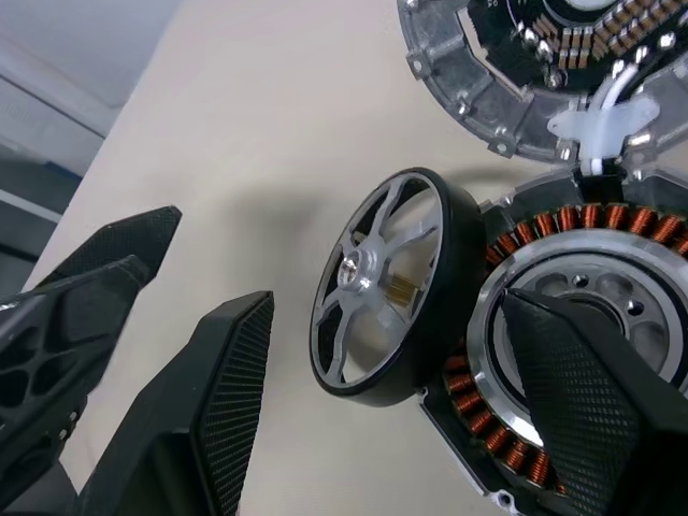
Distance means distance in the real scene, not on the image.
Q1. If I drew a straight line from the spot at (251, 442) to the spot at (148, 241), how long would it be? Round it.
A1. about 0.09 m

Q2. If I drew a straight line from the spot at (649, 332) to the spot at (468, 60), how long would it be? Round it.
A2. about 0.08 m

Q3. If I drew a straight line from the spot at (255, 320) to the spot at (397, 329), how long would it be? Round it.
A3. about 0.05 m

Q4. Under 0.06 m from the camera, the spot at (148, 241)?
A4. nope

Q5. Is the spot at (255, 320) nearer to the point the photo was taken from than the spot at (397, 329)?
A5. yep

Q6. What depth would a depth sensor at the camera report for the spot at (251, 442)? Round it.
A6. about 0.08 m

Q7. How far is the spot at (649, 332) from me, looking through this camera? Round it.
A7. about 0.10 m

